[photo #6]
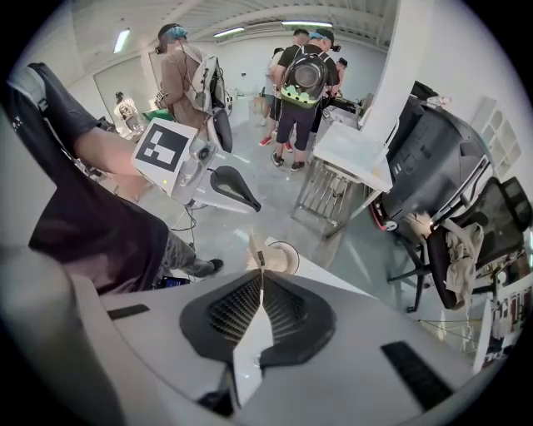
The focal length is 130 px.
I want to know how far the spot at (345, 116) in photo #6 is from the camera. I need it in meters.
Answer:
Looking through the camera, the spot at (345, 116) in photo #6 is about 1.135 meters away.
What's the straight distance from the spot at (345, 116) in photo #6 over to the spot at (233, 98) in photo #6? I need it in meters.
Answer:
Going straight from the spot at (345, 116) in photo #6 to the spot at (233, 98) in photo #6 covers 2.290 meters.
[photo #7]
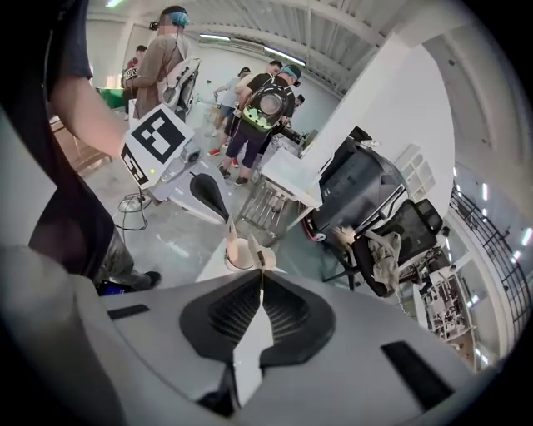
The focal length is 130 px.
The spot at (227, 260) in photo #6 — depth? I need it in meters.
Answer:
From where the picture was taken, the spot at (227, 260) in photo #6 is about 1.068 meters away.
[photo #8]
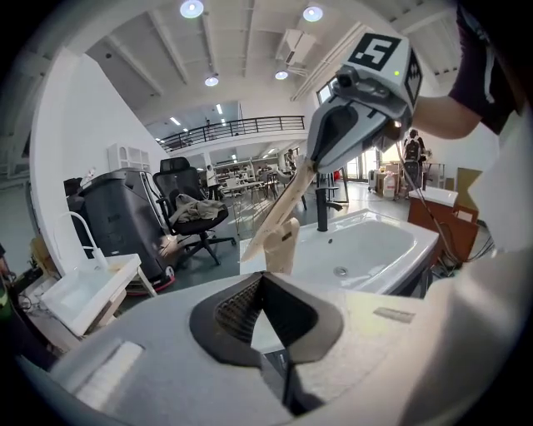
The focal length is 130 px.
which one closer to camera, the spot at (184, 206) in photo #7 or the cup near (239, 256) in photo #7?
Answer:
Comparing the spot at (184, 206) in photo #7 and the cup near (239, 256) in photo #7, the smaller distance from the camera belongs to the spot at (184, 206) in photo #7.
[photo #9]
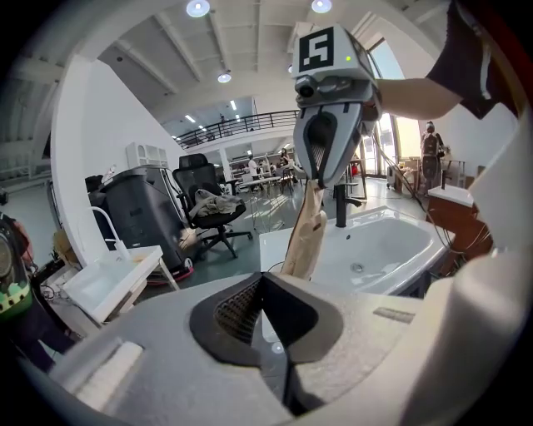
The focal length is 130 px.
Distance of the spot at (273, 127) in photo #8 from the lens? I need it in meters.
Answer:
The z-distance from the camera to the spot at (273, 127) in photo #8 is 5.470 meters.
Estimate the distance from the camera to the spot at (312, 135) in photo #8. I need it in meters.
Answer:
Measured from the camera, the spot at (312, 135) in photo #8 is 0.148 meters away.
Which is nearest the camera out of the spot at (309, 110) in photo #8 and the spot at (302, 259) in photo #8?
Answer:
Of the spot at (309, 110) in photo #8 and the spot at (302, 259) in photo #8, the one in front from the camera's view is the spot at (302, 259) in photo #8.
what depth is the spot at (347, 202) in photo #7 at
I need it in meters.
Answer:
The photo places the spot at (347, 202) in photo #7 at a depth of 1.021 meters.
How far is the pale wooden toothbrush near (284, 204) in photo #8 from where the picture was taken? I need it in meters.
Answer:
Along the camera's viewing axis, the pale wooden toothbrush near (284, 204) in photo #8 is 0.149 meters out.
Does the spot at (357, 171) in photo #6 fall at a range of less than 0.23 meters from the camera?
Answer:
No
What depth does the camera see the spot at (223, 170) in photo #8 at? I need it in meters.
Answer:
The spot at (223, 170) in photo #8 is at a depth of 5.859 meters.
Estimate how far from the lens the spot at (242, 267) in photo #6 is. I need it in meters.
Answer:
Looking through the camera, the spot at (242, 267) in photo #6 is about 1.043 meters away.
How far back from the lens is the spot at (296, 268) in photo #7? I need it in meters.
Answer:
The distance from the camera to the spot at (296, 268) in photo #7 comes out to 1.013 meters.
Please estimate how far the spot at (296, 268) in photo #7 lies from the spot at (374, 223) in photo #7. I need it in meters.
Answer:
A string stretched from the spot at (296, 268) in photo #7 to the spot at (374, 223) in photo #7 would measure 0.782 meters.
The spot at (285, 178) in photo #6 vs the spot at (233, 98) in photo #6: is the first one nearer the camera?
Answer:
Yes
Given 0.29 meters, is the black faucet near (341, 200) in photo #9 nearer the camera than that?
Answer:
No
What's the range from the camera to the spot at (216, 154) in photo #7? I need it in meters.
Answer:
The distance from the camera to the spot at (216, 154) in photo #7 is 1.997 meters.
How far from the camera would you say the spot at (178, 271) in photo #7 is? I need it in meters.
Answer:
The camera sees the spot at (178, 271) in photo #7 at a depth of 0.847 meters.
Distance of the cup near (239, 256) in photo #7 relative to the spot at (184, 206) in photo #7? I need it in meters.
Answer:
The distance of the spot at (184, 206) in photo #7 from the cup near (239, 256) in photo #7 is about 0.165 meters.
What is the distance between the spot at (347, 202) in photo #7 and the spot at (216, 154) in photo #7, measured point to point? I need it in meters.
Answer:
As the crow flies, the spot at (347, 202) in photo #7 to the spot at (216, 154) in photo #7 is 2.062 meters.
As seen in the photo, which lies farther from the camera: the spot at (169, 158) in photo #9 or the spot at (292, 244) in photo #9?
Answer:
Of the spot at (169, 158) in photo #9 and the spot at (292, 244) in photo #9, the more remote from the camera is the spot at (169, 158) in photo #9.
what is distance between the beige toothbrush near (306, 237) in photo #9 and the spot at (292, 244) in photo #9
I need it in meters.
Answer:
Measured in 3D, the distance from the beige toothbrush near (306, 237) in photo #9 to the spot at (292, 244) in photo #9 is 0.018 meters.
